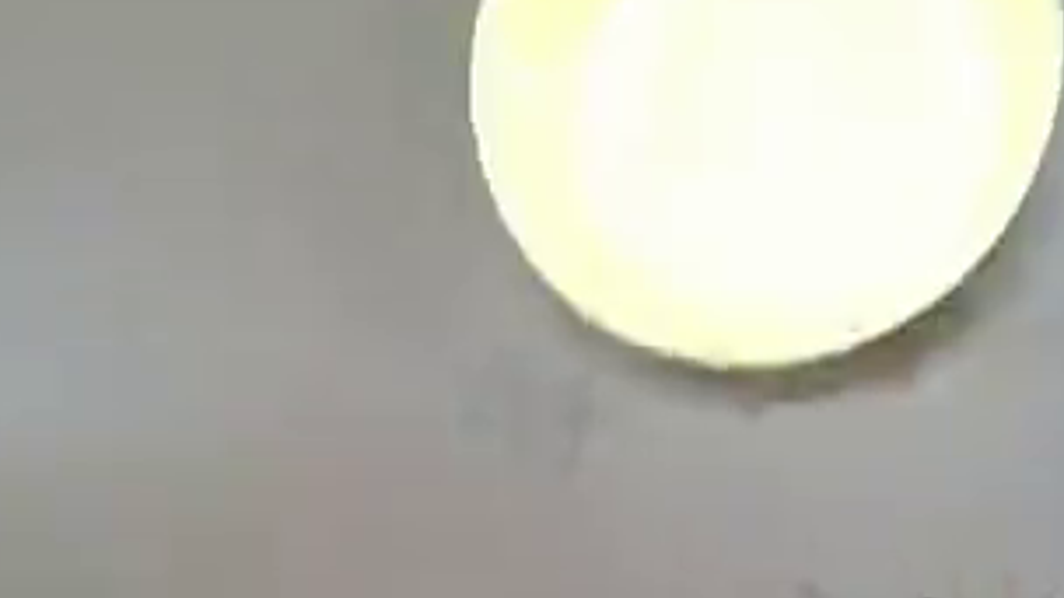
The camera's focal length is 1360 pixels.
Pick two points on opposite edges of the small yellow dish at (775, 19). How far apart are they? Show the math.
True size ≈ 12.0 cm
Edge pixels: (474, 64), (1062, 64)
Size in pixels = 1062 − 474 = 588 px
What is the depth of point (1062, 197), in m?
0.301
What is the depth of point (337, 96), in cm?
34.8
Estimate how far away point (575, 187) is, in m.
0.314
